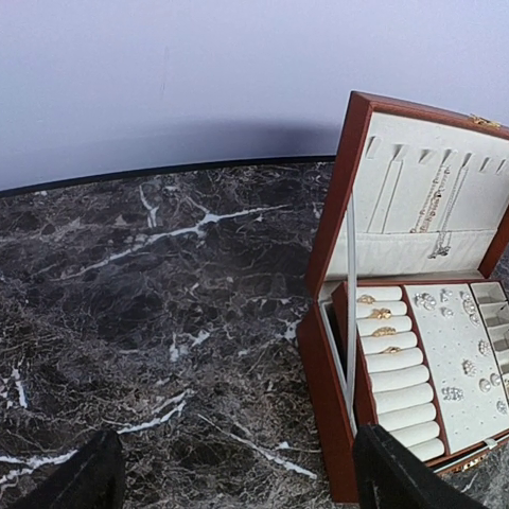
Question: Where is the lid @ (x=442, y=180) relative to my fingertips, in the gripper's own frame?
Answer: 17.6 centimetres right, then 3.6 centimetres up, then 21.1 centimetres forward

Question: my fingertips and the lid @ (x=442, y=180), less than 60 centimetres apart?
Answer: yes

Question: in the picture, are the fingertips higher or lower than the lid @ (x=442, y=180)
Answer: lower

